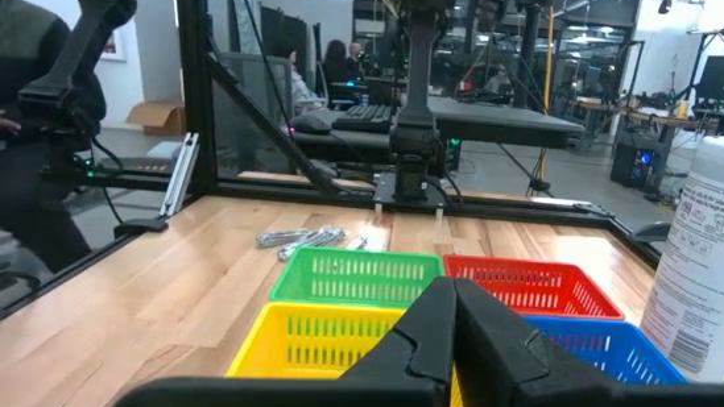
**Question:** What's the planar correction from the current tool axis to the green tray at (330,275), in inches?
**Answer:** 4.1 in to the left / 6.2 in down

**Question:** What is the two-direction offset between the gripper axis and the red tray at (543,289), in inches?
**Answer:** 5.0 in to the right / 7.1 in down

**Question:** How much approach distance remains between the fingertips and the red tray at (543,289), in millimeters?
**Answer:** 318 mm

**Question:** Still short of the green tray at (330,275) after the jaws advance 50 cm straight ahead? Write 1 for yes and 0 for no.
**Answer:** 0

